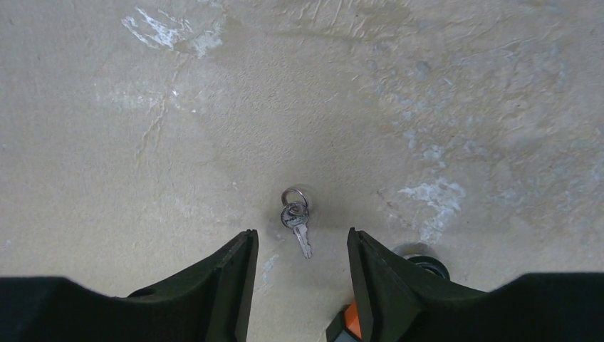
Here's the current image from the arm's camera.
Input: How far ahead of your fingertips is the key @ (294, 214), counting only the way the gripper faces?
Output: 0.015 m.
